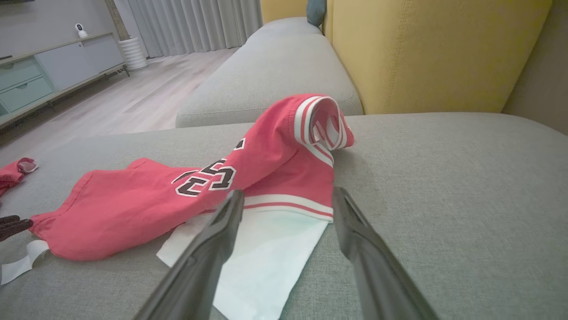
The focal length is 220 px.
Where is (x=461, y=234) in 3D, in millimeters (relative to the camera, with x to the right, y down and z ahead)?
(170, 54, 205)

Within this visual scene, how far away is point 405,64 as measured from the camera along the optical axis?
46.2 cm

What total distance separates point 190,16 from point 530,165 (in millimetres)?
4128

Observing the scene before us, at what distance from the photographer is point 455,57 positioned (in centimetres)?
43.2

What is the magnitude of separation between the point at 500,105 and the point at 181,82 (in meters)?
2.415

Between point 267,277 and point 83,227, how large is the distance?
20.6 centimetres

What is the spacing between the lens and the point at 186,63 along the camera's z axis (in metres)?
2.851

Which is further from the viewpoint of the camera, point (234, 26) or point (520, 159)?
point (234, 26)

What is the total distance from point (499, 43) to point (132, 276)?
0.711m

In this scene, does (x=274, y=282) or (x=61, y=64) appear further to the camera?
(x=61, y=64)

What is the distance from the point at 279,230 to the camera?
0.225 metres

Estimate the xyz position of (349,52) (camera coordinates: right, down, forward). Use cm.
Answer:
(24.3, -46.3, 80.4)

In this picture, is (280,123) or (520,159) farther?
(520,159)

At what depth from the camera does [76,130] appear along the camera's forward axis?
1540 millimetres

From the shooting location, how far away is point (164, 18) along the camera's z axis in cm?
319.5

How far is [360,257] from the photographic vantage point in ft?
0.241

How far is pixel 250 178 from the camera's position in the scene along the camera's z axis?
0.210 metres

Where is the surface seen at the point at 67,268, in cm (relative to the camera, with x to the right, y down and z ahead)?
(-23.3, 9.8, 22.4)

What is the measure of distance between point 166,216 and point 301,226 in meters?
0.134

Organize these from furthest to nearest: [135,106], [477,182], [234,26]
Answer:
[234,26], [135,106], [477,182]

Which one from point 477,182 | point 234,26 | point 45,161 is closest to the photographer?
point 477,182

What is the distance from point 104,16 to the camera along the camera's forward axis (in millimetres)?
2632

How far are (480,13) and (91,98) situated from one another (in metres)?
2.931
